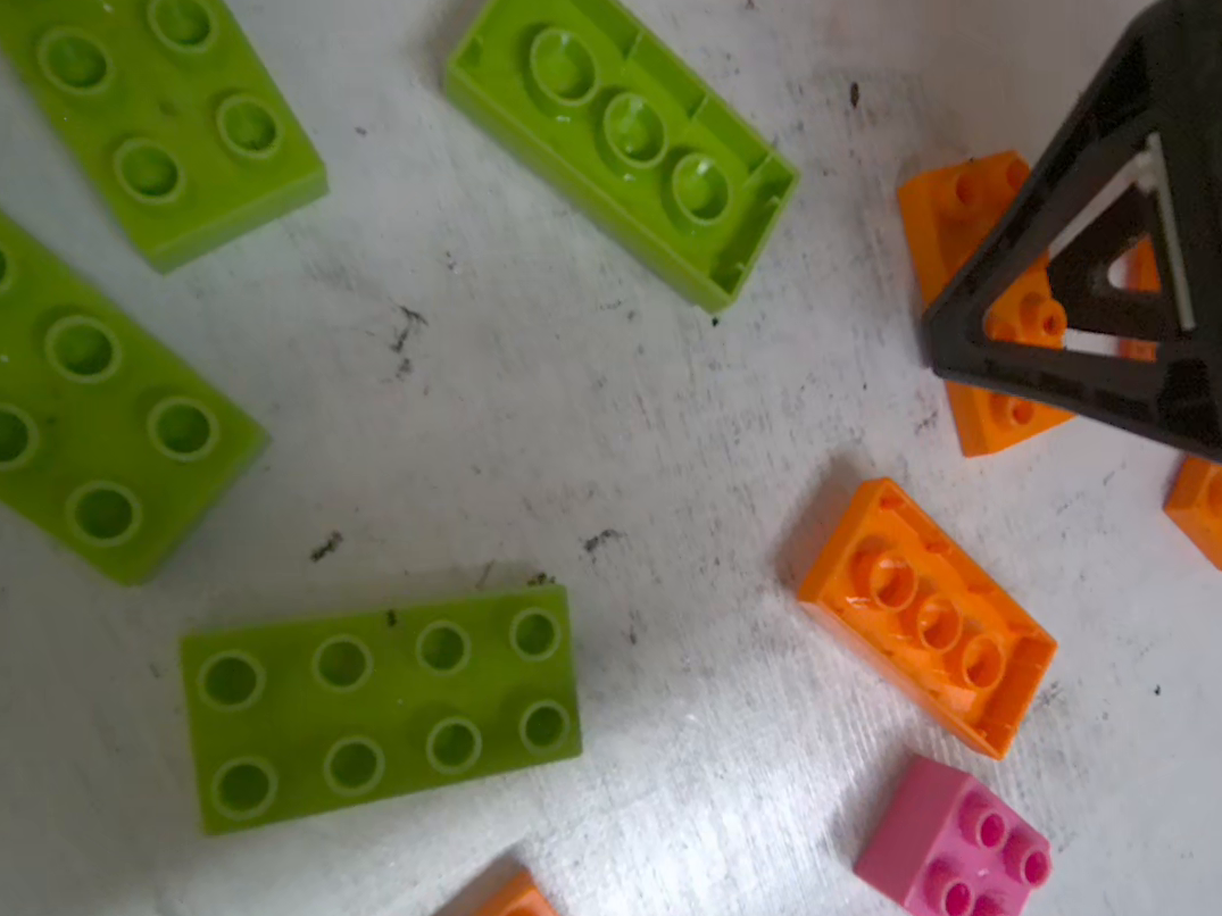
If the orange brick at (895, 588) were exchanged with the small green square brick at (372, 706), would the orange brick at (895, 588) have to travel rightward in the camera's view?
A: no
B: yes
A
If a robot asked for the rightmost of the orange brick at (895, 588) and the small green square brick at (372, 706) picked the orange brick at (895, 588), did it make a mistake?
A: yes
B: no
B
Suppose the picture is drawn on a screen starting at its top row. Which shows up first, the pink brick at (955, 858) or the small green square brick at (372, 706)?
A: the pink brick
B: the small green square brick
B
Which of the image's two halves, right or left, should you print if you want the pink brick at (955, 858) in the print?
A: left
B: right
B
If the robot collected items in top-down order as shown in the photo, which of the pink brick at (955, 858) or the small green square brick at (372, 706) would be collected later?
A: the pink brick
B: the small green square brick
A
